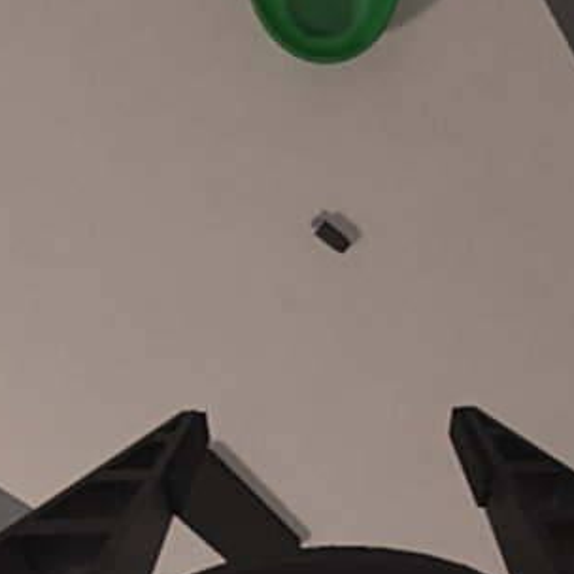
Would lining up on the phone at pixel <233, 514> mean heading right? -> No
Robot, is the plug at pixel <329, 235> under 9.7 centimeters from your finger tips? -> No
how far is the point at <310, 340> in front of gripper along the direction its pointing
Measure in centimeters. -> 16.5 centimeters
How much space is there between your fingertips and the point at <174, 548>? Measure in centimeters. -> 35.9 centimeters
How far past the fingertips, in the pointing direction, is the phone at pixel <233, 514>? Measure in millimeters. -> 145 millimeters
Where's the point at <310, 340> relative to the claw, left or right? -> Left
